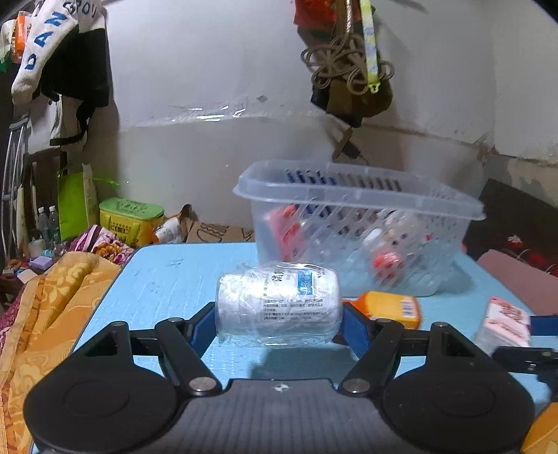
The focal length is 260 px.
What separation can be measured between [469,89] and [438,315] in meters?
1.28

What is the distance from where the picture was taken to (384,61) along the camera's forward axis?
0.57 m

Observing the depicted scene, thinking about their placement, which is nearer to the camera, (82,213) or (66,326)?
(66,326)

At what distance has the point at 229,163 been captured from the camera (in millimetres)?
972

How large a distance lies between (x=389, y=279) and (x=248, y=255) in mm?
197

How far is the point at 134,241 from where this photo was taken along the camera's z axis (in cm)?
89.7

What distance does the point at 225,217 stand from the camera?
1063mm

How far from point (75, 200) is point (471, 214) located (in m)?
1.13

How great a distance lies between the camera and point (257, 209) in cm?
24.5

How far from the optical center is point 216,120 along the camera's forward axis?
89.8cm

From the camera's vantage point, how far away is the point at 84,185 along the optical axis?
0.77 m

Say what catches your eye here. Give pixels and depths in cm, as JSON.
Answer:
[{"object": "blue table", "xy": [167, 279], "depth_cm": 30.8}, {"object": "white plastic-wrapped bottle", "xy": [278, 304], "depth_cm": 12.7}]

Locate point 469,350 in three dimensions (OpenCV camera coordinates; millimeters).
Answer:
(65, 35, 66)

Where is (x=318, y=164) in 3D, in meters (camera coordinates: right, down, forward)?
(0.061, -0.128, 0.381)

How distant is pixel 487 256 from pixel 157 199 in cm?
135.5

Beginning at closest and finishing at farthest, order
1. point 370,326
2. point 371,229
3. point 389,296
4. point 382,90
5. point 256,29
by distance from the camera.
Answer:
point 370,326, point 389,296, point 371,229, point 382,90, point 256,29

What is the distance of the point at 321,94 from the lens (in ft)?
2.32

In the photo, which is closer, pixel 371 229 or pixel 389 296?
pixel 389 296
